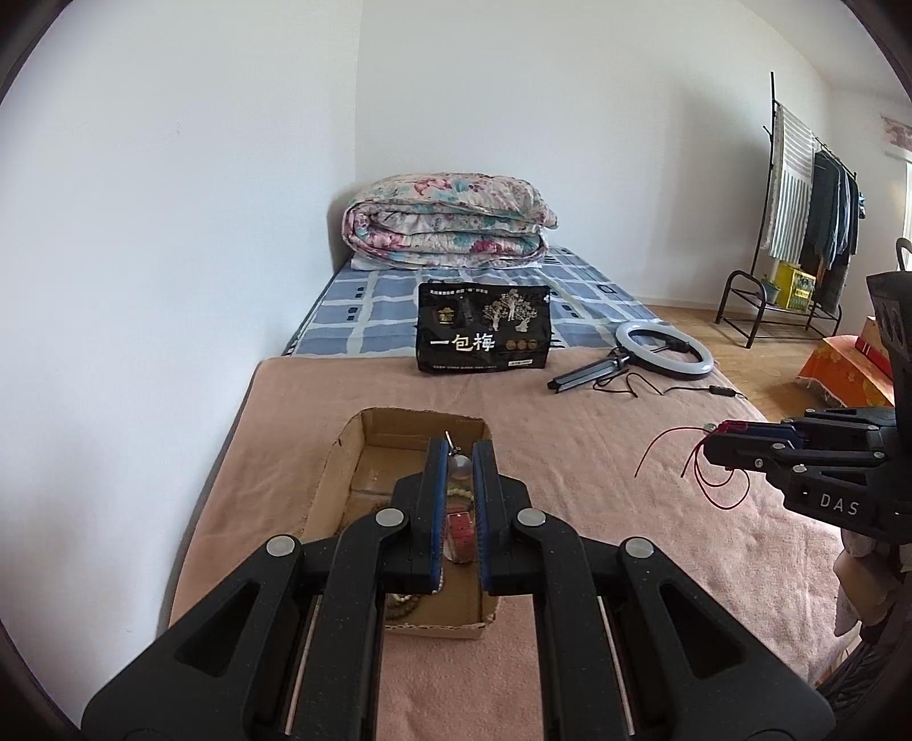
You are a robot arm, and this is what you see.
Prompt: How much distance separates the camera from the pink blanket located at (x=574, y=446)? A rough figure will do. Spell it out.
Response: forty-seven centimetres

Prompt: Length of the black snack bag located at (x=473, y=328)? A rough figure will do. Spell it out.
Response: twenty-four centimetres

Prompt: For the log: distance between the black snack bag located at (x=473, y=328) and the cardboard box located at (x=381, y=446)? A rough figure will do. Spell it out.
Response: twenty-six centimetres

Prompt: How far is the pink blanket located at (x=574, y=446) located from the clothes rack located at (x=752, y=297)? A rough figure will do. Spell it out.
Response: two hundred centimetres

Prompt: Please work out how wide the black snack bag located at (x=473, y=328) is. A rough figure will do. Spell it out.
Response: fifteen centimetres

